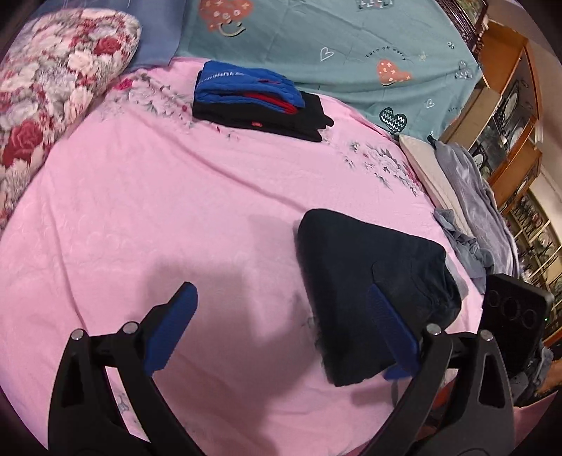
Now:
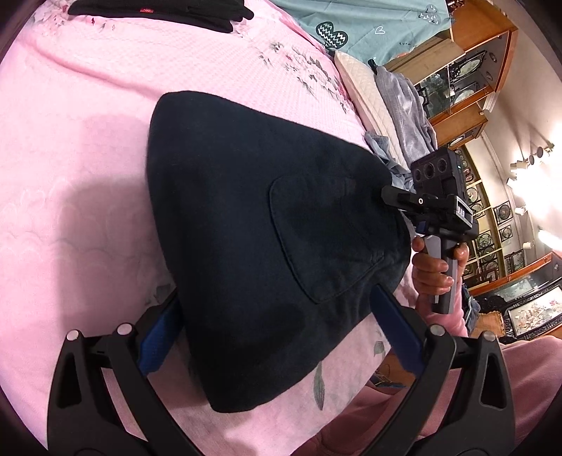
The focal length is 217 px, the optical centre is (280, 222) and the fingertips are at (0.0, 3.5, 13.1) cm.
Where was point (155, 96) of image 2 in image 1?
[291, 204]
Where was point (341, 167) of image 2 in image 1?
[408, 251]
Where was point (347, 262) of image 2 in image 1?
[415, 308]
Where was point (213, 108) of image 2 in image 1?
[338, 222]
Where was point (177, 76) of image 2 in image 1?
[298, 188]
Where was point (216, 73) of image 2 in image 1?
[322, 183]
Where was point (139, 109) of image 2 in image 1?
[282, 213]
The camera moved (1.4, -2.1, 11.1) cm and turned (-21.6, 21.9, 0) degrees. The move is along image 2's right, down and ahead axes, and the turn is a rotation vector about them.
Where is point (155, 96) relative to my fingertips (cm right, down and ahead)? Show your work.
Match in image 1: (291, 204)
Lens distortion: too large to triangulate
Estimated depth: about 14.0 cm
Right of the camera: about -10.8 cm
Down from the camera: about -10.9 cm
From the fingertips = (right, down, depth) - fingertips = (-10.8, -10.9, 14.0) - (0.0, 3.5, 13.1) = (-10.8, -14.4, 0.9) cm
If I closed now, would that point be between the fingertips? no
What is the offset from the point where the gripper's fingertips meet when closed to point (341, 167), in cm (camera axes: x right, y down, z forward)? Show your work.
Match in image 1: (408, 251)
Lens distortion: too large to triangulate
Estimated depth: about 16.7 cm
Right of the camera: about 5.0 cm
Down from the camera: about -4.5 cm
From the fingertips = (right, down, depth) - fingertips = (5.0, -4.5, 16.7) - (0.0, 3.5, 13.1) = (5.0, -8.0, 3.6) cm
If I closed now, would that point be between the fingertips? no
